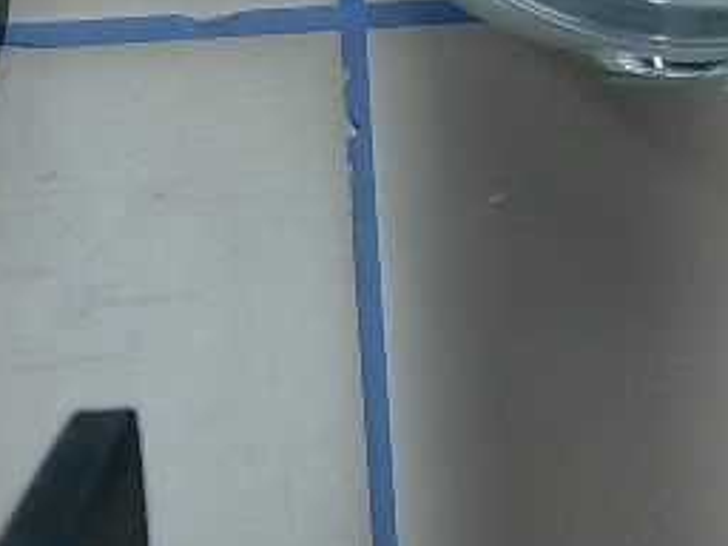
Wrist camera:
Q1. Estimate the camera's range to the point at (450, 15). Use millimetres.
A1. 500

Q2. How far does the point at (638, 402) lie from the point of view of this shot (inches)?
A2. 21.0

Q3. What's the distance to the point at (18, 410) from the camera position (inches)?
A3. 21.3

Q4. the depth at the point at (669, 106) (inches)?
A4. 19.9

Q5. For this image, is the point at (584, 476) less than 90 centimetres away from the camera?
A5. Yes.

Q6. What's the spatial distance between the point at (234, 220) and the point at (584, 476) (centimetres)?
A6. 17.3

